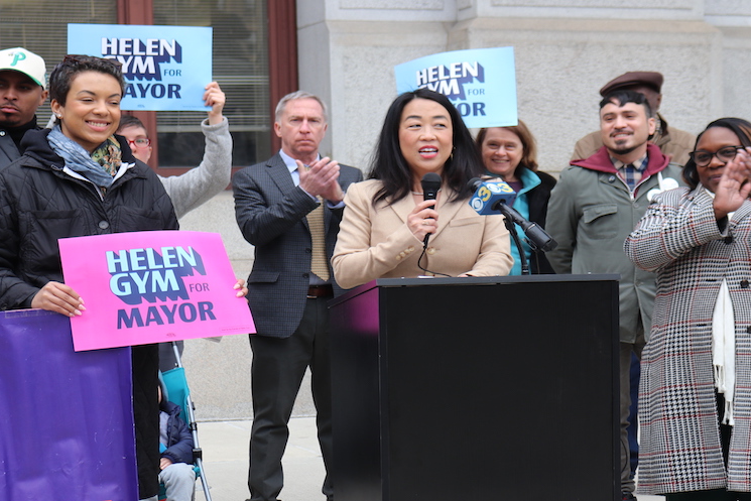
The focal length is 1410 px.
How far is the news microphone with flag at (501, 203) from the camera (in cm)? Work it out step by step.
Opposite edges: (473, 193), (557, 243)
Actual size ≈ 28.6 cm
Size in the image = √((557 - 473)² + (243 - 193)²) = 98 px
Distance = focal length × actual size / size in the image = 1410 × 28.6 / 98 = 411.5 cm
